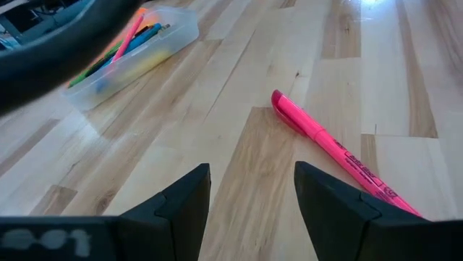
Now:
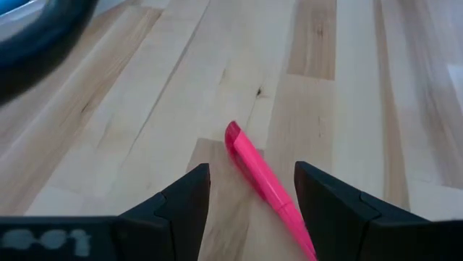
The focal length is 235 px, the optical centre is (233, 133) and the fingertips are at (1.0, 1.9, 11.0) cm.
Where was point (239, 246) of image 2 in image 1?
[286, 166]
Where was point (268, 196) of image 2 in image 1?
[306, 130]
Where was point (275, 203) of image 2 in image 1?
[312, 132]
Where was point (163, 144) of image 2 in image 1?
[227, 114]
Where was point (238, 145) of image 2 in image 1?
[281, 102]
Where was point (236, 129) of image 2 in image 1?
[280, 94]
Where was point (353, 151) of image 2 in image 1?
[379, 101]
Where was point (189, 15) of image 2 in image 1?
[241, 39]
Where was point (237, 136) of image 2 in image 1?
[280, 98]
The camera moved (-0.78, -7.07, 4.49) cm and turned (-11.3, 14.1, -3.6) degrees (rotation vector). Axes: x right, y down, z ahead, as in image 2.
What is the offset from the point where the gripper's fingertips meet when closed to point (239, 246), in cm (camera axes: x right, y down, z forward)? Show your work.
In image 1: (286, 166)
Lens distortion: small
With the camera's turn undone = (286, 166) rotated by (11.3, -14.1, 3.6) degrees = (226, 120)
Shift in y = 120 - 246 = -126 px
Pixels from centre = 120 - 133 = -13 px
Depth = (focal length * move down - pixels from centre * move ahead) / shift = (235 * (-7.07) - (-13) * 4.49) / (-126) = (-1661.45 - (-58.37)) / (-126) = -1603.08 / (-126) = 12.7 cm
Right of the camera = (x - centre x) * depth / focal length = (239 - 233) * 12.7 / 235 = 0.3 cm
Down from the camera = (y - centre y) * depth / focal length = (246 - 133) * 12.7 / 235 = 6.1 cm
Offset = (right, down, depth) - fingertips = (0.3, 6.1, 12.7) - (1.0, 1.9, 11.0) = (-0.7, 4.2, 1.7) cm
Would the fingertips close on that exact spot? no
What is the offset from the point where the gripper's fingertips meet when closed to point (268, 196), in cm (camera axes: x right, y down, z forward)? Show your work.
In image 1: (306, 130)
Lens distortion: small
With the camera's turn undone = (306, 130) rotated by (11.3, -14.1, 3.6) degrees = (248, 87)
Shift in y = 87 - 196 = -109 px
Pixels from centre = 87 - 133 = -46 px
Depth = (focal length * move down - pixels from centre * move ahead) / shift = (235 * (-7.07) - (-46) * 4.49) / (-109) = (-1661.45 - (-206.54)) / (-109) = -1454.91 / (-109) = 13.3 cm
Right of the camera = (x - centre x) * depth / focal length = (268 - 233) * 13.3 / 235 = 2.0 cm
Down from the camera = (y - centre y) * depth / focal length = (196 - 133) * 13.3 / 235 = 3.6 cm
Offset = (right, down, depth) - fingertips = (2.0, 3.6, 13.3) - (1.0, 1.9, 11.0) = (1.0, 1.7, 2.3) cm
Would the fingertips close on that exact spot? no
